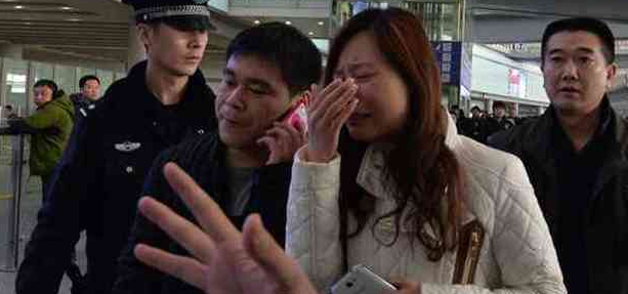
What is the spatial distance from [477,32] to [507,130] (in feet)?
106

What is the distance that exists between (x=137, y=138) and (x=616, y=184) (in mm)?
1423

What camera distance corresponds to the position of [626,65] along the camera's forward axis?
4744cm

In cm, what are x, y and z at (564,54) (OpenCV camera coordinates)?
(84, -31, 249)

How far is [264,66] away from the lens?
1.70 m

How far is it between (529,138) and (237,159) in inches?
44.6

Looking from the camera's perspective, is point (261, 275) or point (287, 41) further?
point (287, 41)

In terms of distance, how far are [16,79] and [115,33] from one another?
4840mm

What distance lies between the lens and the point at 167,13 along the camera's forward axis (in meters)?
2.31

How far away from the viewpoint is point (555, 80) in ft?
8.12

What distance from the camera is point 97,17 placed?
71.2 ft

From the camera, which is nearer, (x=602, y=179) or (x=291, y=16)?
(x=602, y=179)

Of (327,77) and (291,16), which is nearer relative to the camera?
(327,77)

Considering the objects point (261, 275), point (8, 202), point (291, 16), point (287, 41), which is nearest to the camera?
point (261, 275)

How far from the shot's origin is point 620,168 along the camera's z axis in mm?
2266

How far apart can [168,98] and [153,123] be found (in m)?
0.12

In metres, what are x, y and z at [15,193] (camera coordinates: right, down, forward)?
(-2.28, 0.35, 5.77)

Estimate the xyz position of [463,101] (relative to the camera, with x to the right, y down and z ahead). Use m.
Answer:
(3.39, -1.02, 16.89)

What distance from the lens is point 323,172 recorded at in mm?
1360

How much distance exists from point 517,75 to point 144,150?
48.7 metres

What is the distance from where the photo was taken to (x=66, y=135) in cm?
695

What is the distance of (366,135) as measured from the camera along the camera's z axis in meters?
1.42

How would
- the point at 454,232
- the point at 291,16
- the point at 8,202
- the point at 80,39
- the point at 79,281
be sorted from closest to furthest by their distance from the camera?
the point at 454,232 → the point at 79,281 → the point at 8,202 → the point at 291,16 → the point at 80,39
